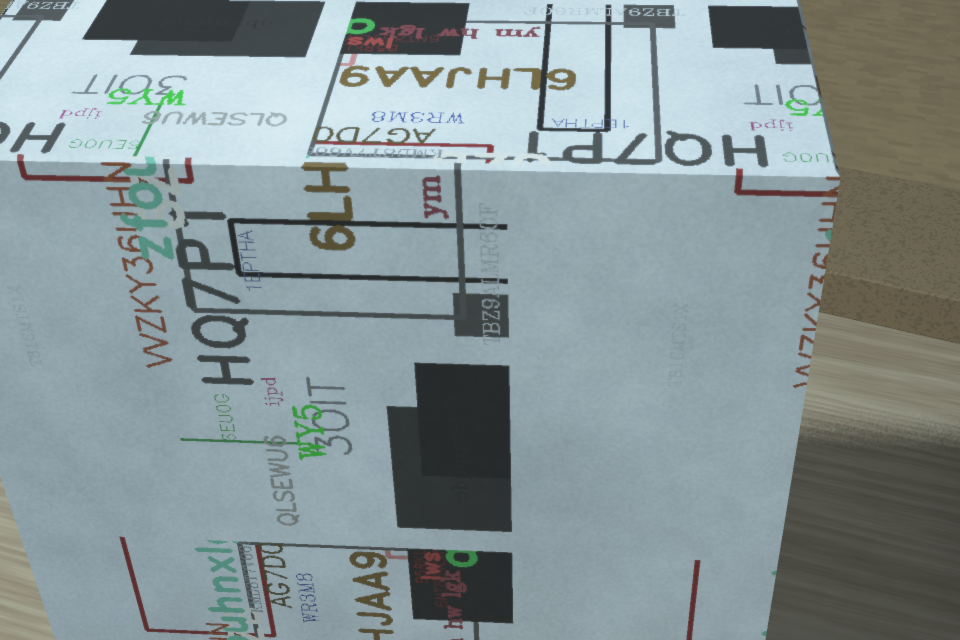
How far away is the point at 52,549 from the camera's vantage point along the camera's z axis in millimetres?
289

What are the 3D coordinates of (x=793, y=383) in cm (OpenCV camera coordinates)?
(5.5, 1.1, 24.6)

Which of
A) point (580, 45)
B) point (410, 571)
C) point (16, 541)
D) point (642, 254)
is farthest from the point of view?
point (16, 541)

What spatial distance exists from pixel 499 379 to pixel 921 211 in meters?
0.351

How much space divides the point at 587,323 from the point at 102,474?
0.103 metres

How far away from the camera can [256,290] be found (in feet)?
0.794

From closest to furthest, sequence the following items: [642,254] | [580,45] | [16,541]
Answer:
[642,254]
[580,45]
[16,541]

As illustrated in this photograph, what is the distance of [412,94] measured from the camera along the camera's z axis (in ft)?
0.791

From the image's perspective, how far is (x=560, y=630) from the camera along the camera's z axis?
293mm

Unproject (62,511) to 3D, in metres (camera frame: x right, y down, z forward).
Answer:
(-0.084, 0.039, 0.282)

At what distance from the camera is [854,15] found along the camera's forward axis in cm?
278.9

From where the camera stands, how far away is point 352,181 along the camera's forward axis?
0.226m

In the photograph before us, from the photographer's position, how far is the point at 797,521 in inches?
17.79

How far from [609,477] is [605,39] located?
0.268 feet

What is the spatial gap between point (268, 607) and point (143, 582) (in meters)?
0.027

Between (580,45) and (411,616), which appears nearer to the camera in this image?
(580,45)

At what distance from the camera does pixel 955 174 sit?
232.9cm

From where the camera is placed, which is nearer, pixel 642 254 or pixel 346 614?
pixel 642 254

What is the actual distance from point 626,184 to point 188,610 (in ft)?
0.465

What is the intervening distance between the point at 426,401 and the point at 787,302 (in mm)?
67

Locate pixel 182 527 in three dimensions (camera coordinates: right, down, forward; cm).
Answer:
(-6.0, 4.2, 28.2)

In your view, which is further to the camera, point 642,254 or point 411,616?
point 411,616

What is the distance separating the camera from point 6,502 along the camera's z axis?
0.467 metres
